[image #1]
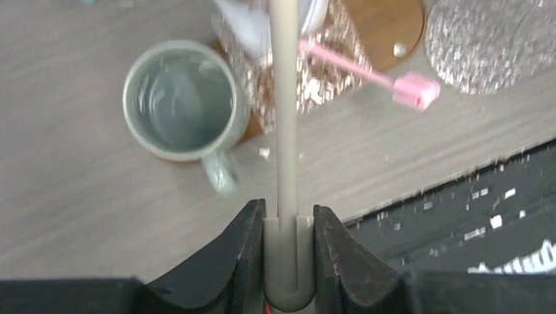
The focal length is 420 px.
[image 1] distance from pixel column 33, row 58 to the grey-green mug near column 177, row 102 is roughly 16.7 cm
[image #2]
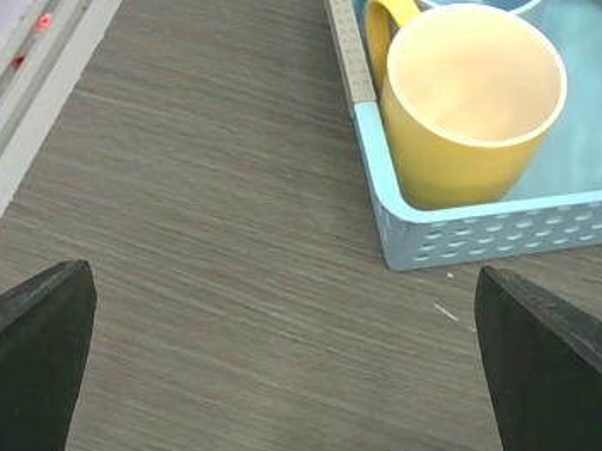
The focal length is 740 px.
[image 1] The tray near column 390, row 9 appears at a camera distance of 41.1 cm.
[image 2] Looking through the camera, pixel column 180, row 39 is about 45.8 cm away.
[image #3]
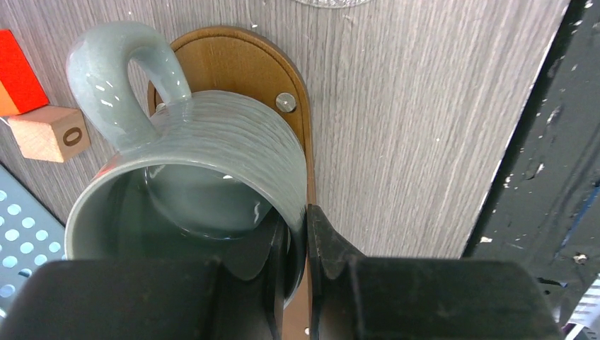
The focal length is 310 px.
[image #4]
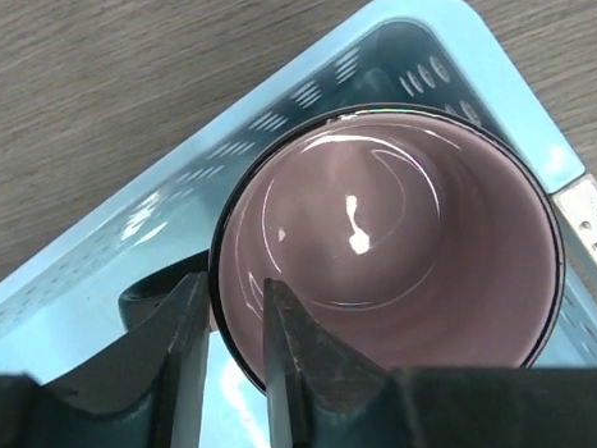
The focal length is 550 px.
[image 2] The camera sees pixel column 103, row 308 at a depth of 38.4 cm.
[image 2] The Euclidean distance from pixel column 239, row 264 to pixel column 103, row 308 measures 7.4 cm.
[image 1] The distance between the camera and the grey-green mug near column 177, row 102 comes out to 41.0 cm.
